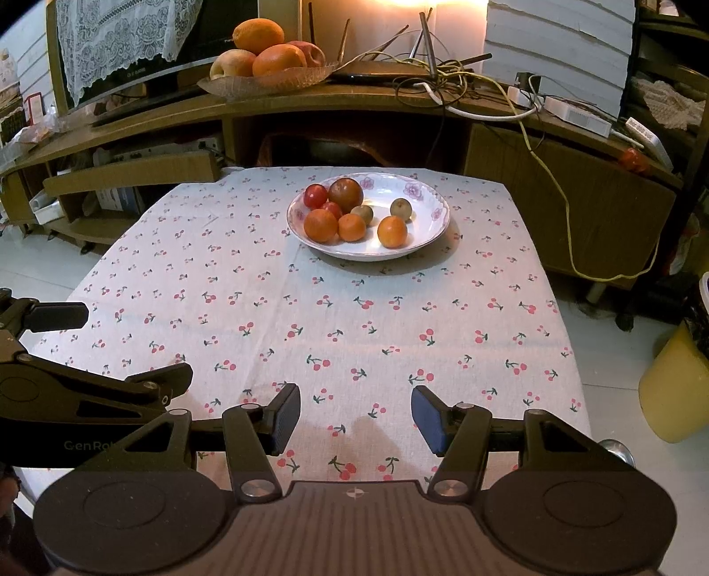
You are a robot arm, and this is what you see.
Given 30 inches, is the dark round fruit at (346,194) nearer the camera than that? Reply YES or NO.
YES
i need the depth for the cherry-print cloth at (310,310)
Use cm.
about 29 centimetres
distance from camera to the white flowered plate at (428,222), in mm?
about 361 millimetres
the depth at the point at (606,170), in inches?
about 15 inches
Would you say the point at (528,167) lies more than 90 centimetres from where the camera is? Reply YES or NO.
NO
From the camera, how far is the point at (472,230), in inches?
about 15 inches
